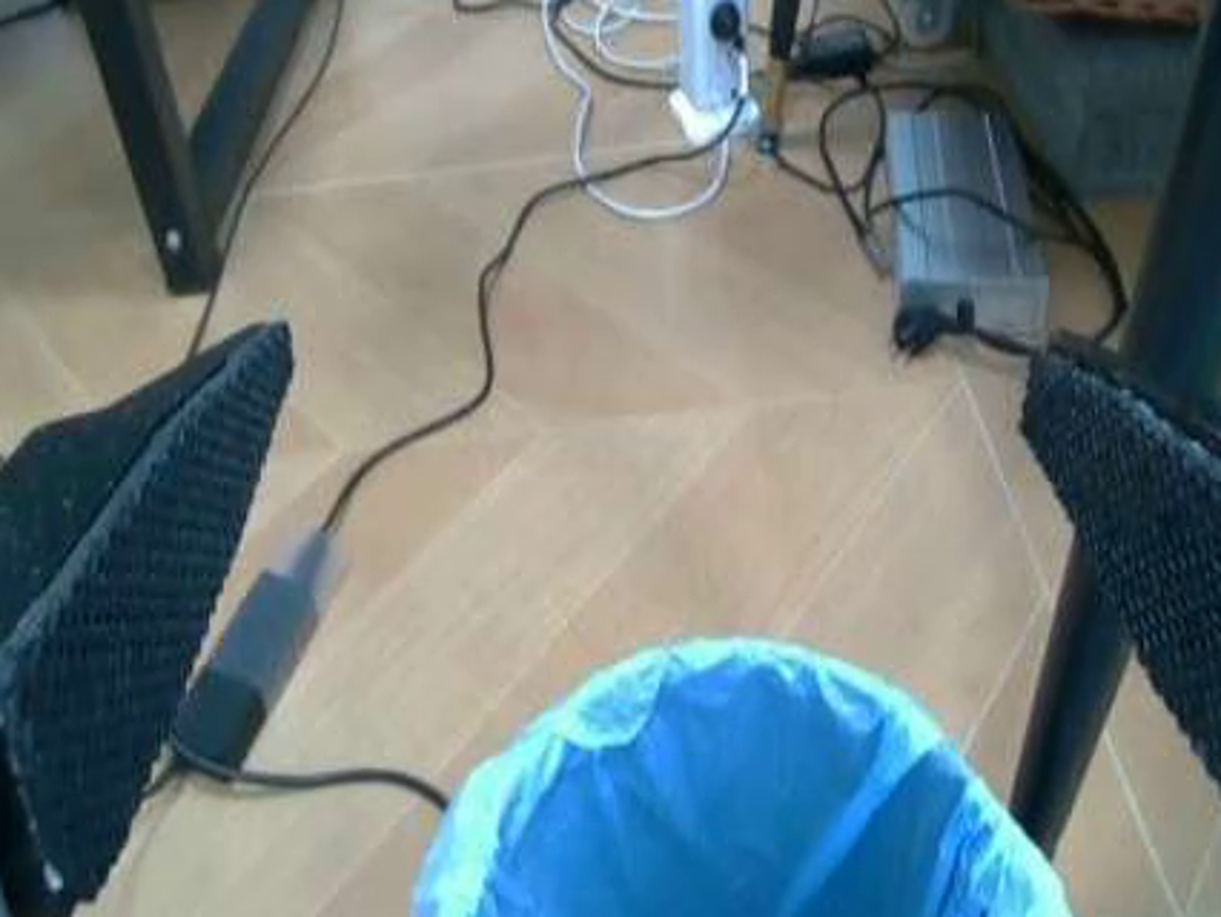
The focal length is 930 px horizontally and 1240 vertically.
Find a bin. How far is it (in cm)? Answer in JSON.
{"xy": [752, 838], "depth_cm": 47.0}
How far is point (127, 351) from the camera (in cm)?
104.2
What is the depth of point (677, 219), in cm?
110.2
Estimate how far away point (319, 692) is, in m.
0.742
